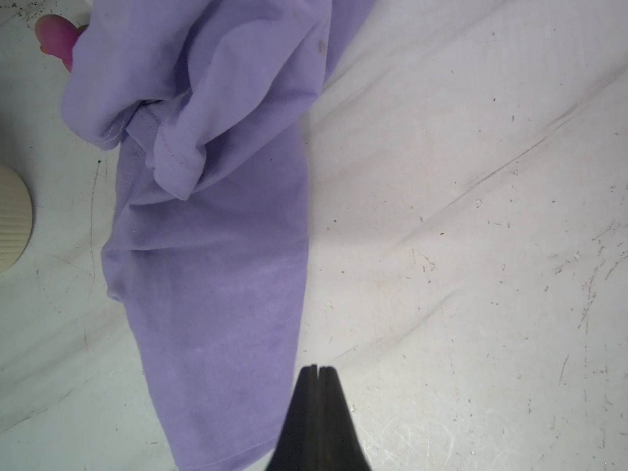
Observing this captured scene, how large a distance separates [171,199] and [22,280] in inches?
7.33

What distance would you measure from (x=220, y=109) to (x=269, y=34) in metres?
0.04

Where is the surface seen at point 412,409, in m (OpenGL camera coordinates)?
(0.069, -0.113, -0.183)

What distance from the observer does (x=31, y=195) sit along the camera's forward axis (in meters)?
0.24

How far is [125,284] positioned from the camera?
16.7 cm

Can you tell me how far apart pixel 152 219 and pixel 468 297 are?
214mm

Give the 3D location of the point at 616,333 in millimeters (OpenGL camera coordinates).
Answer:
(199, -60, -168)

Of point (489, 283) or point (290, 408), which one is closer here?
point (290, 408)

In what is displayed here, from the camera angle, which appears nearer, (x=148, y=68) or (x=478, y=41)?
(x=148, y=68)

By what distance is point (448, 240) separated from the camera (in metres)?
0.19

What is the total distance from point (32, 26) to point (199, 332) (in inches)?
12.79

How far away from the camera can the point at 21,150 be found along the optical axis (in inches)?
9.79

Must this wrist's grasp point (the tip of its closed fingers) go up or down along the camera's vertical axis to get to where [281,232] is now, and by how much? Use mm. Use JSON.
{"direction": "up", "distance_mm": 52}

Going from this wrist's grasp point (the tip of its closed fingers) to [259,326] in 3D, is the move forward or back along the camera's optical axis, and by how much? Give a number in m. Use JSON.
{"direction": "forward", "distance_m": 0.086}

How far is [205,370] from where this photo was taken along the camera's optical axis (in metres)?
0.17

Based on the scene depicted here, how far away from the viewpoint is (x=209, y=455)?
0.16m

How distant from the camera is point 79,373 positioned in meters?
0.22

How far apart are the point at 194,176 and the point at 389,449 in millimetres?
210

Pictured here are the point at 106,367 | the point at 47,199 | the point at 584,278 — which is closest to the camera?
the point at 584,278

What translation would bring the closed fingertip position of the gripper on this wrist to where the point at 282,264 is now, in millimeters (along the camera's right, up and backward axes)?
(-25, 30, -92)

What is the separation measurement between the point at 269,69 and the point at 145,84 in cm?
6.2

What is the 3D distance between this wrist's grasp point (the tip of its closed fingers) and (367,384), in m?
0.11

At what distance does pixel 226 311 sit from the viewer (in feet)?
0.58

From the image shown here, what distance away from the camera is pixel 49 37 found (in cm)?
20.3

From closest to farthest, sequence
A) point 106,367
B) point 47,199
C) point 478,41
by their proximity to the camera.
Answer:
1. point 478,41
2. point 106,367
3. point 47,199

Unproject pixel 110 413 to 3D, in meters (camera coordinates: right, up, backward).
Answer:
(-0.162, -0.133, -0.217)

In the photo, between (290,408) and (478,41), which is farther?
(478,41)
